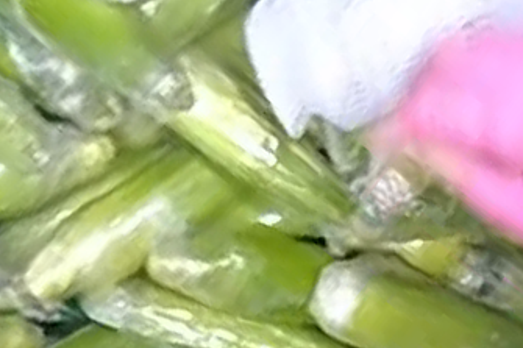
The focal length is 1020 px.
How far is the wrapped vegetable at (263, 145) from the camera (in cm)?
63.6
